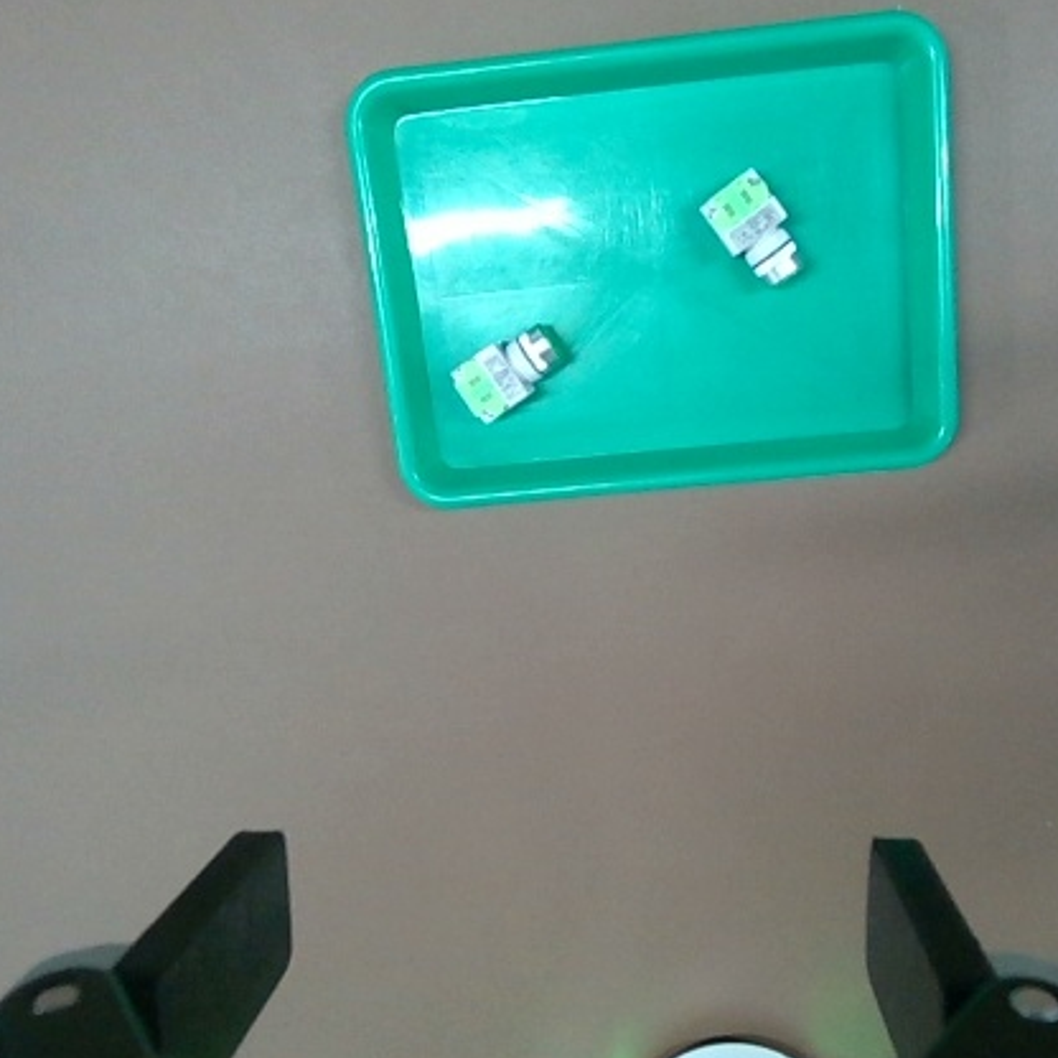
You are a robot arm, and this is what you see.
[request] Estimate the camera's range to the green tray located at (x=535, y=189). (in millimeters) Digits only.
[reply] 583
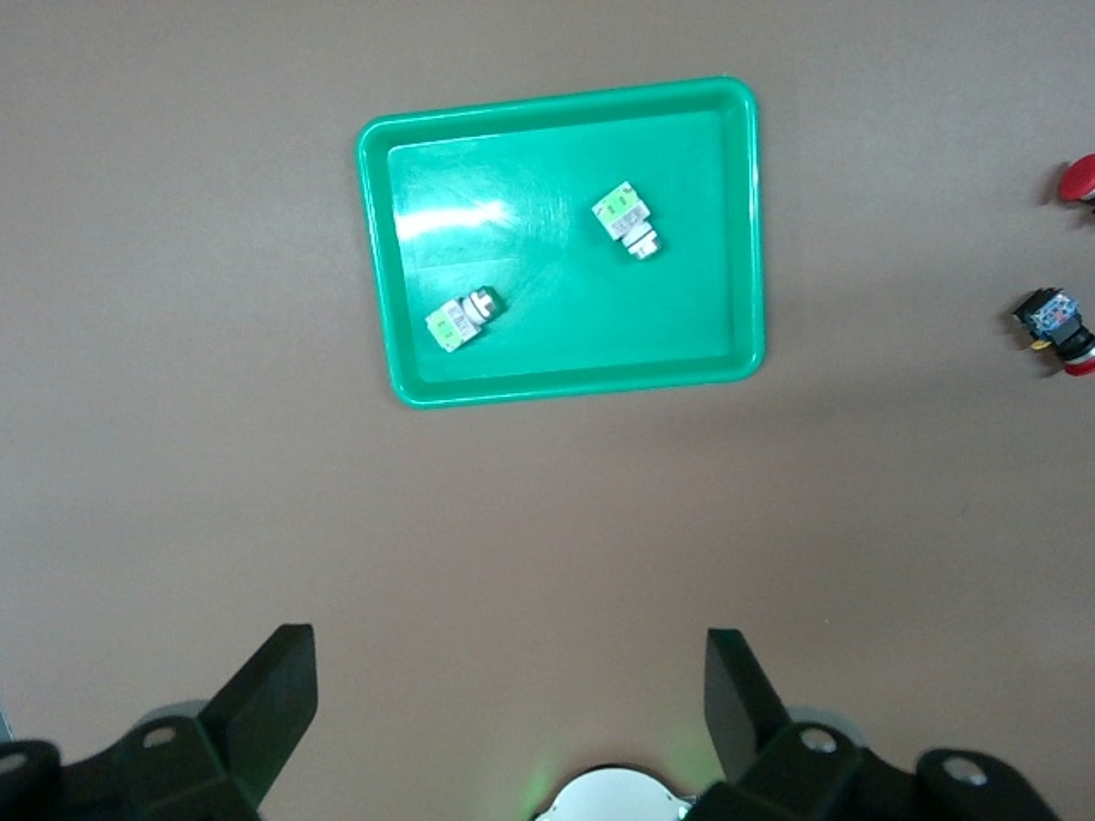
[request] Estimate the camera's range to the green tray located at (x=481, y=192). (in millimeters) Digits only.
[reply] 586
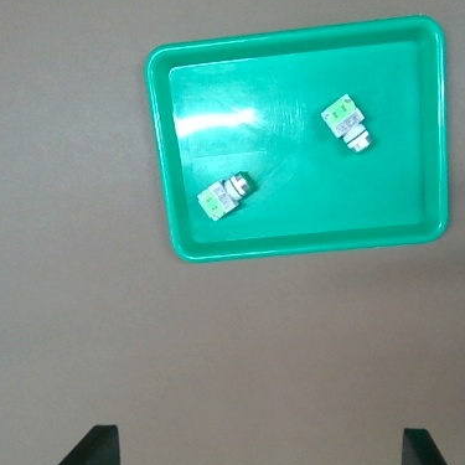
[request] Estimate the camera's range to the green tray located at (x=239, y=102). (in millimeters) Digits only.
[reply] 571
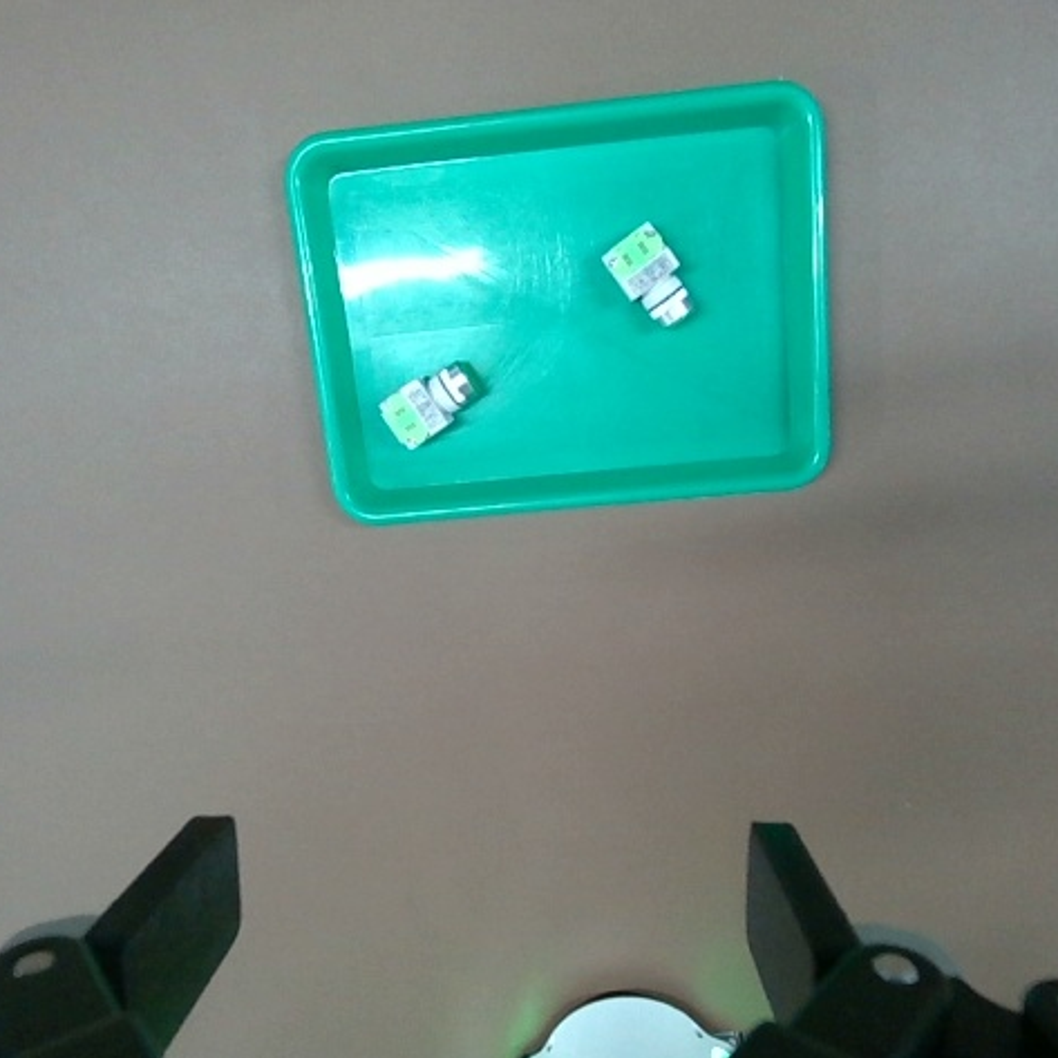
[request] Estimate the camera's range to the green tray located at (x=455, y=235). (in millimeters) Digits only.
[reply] 573
